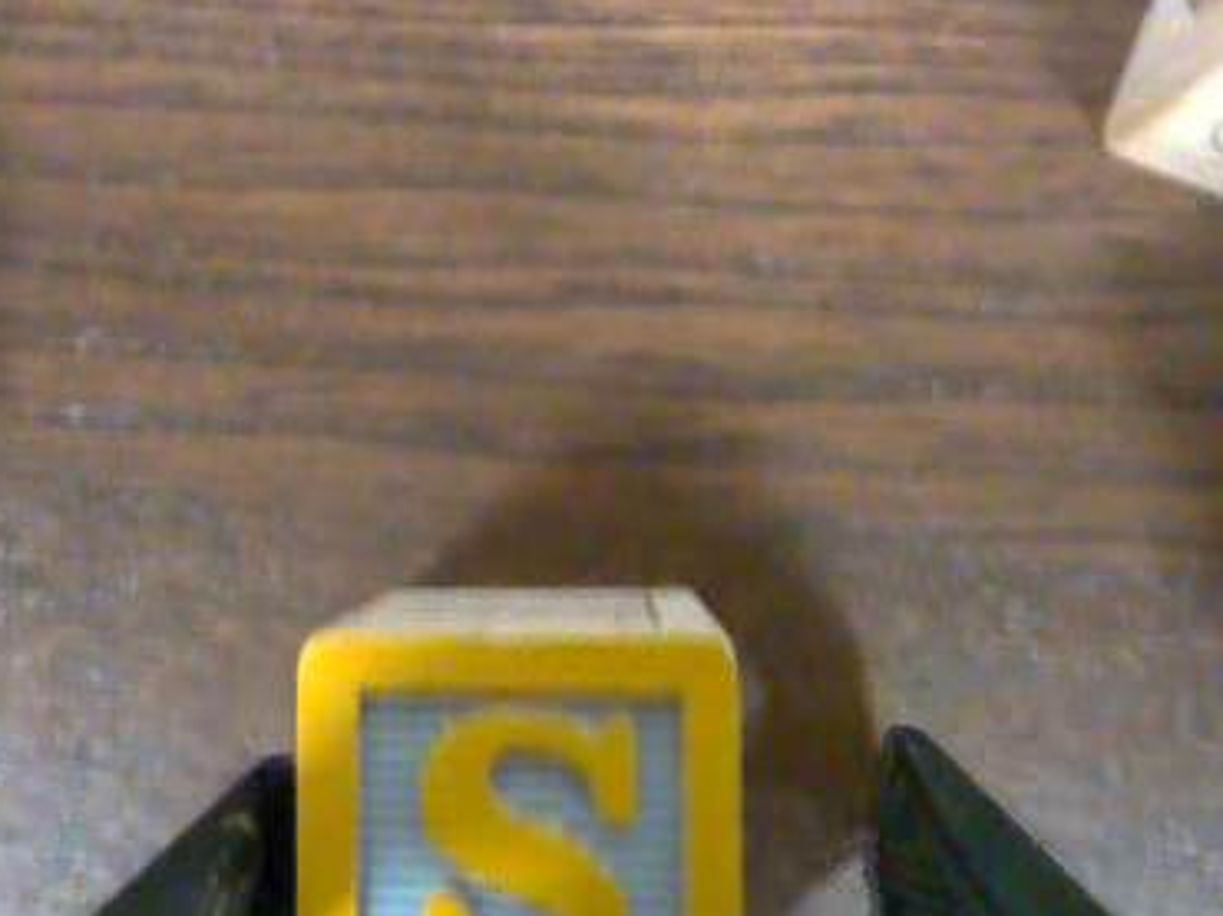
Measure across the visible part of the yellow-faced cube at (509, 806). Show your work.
Physical size ≈ 3.0 cm
Opposite edges: (299, 806), (738, 806)
Size in the image = 738 - 299 = 439 px
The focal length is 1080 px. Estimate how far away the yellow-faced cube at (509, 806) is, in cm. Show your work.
Depth = focal length × physical size / size in the image = 1080 × 3.0 / 439 = 7.4 cm
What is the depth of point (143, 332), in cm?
10.7
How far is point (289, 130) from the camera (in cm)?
10.8
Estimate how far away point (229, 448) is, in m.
0.106
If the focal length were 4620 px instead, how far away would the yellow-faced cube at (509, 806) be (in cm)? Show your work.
Depth = focal length × physical size / size in the image = 4620 × 3.0 / 439 = 31.6 cm
